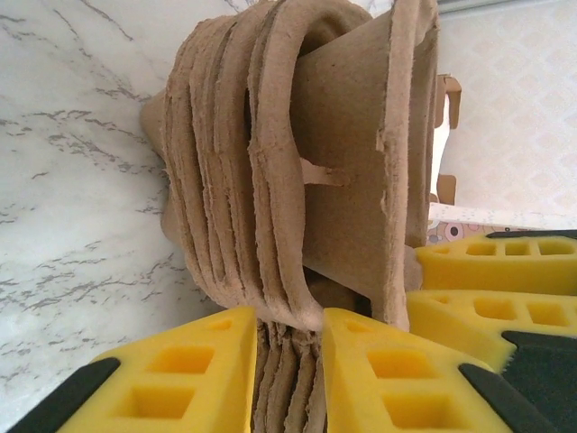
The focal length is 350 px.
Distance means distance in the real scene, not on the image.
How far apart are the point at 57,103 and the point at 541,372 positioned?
15.6 centimetres

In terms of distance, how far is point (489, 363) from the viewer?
0.090 metres

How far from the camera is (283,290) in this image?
3.76 inches

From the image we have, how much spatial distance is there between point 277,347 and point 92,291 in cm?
7.0

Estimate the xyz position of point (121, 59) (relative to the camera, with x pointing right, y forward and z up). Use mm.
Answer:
(-61, 128, 57)

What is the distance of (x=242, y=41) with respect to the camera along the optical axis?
0.084 meters

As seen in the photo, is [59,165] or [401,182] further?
[59,165]

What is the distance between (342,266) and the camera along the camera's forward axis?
92 millimetres

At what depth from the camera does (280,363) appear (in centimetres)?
12.4

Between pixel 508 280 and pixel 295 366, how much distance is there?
8.2cm

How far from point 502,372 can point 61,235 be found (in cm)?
13.6

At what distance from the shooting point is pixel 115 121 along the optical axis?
0.128 m

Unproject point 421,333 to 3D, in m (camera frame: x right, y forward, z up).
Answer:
(0.042, 0.109, -0.037)

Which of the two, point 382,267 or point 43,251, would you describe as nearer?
point 382,267

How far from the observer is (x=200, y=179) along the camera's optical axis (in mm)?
97

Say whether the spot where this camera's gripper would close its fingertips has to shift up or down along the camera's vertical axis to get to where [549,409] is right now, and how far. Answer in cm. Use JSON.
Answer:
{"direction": "down", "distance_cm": 1.9}

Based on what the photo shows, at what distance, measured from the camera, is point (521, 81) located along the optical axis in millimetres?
604

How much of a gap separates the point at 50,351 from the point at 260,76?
0.111 m

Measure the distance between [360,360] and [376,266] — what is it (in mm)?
23

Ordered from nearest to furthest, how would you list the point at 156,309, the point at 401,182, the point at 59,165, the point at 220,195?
the point at 401,182
the point at 220,195
the point at 59,165
the point at 156,309

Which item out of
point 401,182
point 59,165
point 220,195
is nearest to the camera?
point 401,182

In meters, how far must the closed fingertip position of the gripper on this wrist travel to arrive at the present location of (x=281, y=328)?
0.028

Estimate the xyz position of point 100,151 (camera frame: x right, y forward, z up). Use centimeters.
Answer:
(-6.6, 12.4, 2.3)

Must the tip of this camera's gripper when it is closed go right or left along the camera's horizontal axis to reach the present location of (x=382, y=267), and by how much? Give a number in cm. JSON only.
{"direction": "right", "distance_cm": 2.1}

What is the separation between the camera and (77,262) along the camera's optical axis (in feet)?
0.396

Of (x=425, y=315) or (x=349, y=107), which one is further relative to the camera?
(x=425, y=315)

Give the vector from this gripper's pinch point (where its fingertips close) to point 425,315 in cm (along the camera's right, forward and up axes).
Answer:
(4.2, 1.3, -0.1)
